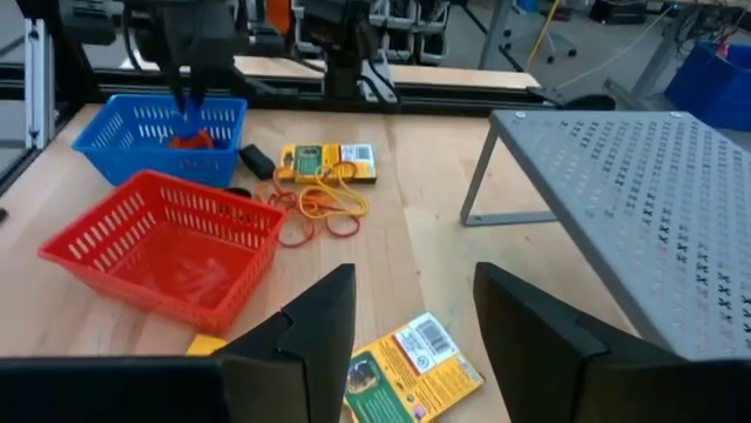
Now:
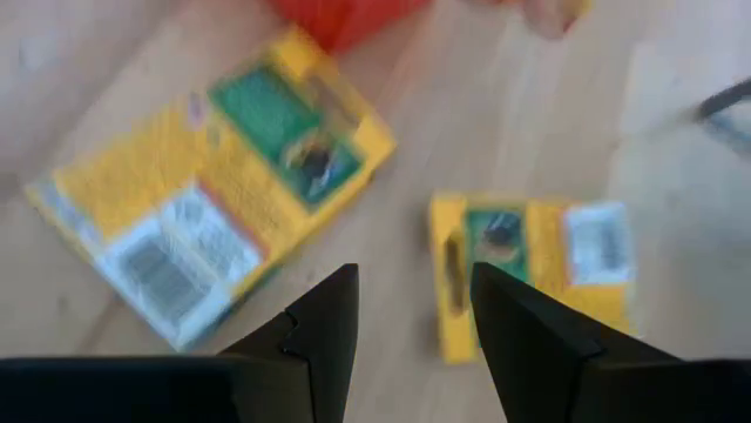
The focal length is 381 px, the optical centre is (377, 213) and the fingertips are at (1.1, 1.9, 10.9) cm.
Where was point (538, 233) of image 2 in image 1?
[383, 356]
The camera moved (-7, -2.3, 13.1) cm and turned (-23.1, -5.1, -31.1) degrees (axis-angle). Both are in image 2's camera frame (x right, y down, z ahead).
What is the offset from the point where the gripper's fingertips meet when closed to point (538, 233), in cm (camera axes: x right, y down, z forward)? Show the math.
Match in image 1: (383, 356)
Lens distortion: small
Without the rotation = (383, 356) rotated by (23.1, 5.1, 31.1) degrees = (384, 196)
Shift in x = 384 - 538 = -154 px
Pixels from centre = 384 - 377 = 7 px
Depth = (focal length · move right - pixels from centre · move ahead) / shift = (381 · (-7) - 7 · 13.1) / (-154) = (-2667 - 91.7) / (-154) = -2758.7 / (-154) = 17.9 cm
Right of the camera = (x - centre x) · depth / focal length = (538 - 377) · 17.9 / 381 = 7.6 cm
Down from the camera = (y - centre y) · depth / focal length = (233 - 213) · 17.9 / 381 = 0.9 cm
Offset = (right, down, depth) - fingertips = (7.6, 0.9, 17.9) - (1.1, 1.9, 10.9) = (6.5, -1.0, 7.0) cm
Would the fingertips close on that exact spot? no
